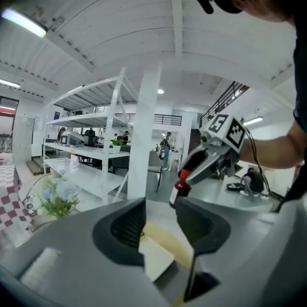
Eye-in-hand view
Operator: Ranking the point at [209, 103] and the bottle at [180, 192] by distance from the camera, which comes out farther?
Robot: point at [209, 103]
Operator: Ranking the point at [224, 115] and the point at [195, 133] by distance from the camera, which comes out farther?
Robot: point at [195, 133]
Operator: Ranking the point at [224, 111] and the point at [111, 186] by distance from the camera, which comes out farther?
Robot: point at [224, 111]
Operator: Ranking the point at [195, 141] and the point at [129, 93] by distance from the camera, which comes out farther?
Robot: point at [195, 141]
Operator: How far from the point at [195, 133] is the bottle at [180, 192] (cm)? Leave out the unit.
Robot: 651
